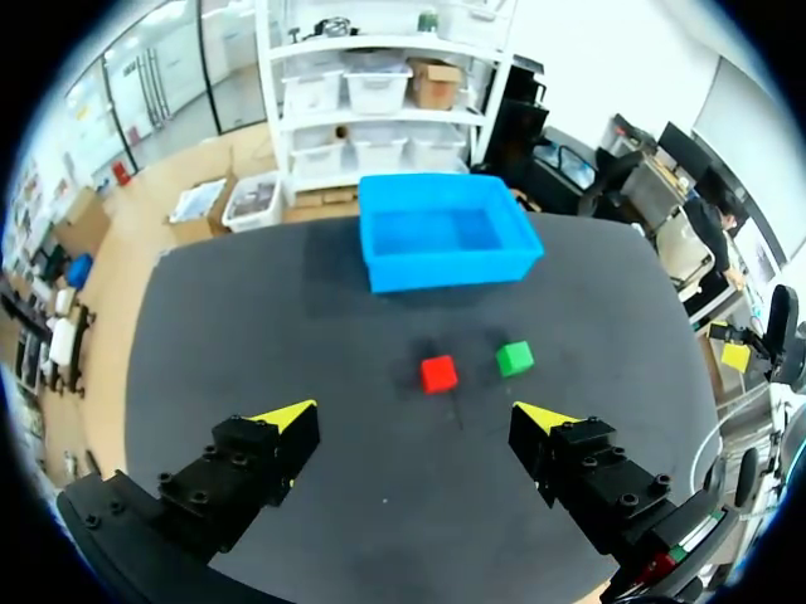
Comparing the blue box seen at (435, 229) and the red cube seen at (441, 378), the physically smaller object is the red cube.
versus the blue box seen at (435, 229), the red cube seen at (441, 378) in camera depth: closer
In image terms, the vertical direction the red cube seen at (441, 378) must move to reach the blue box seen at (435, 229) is up.
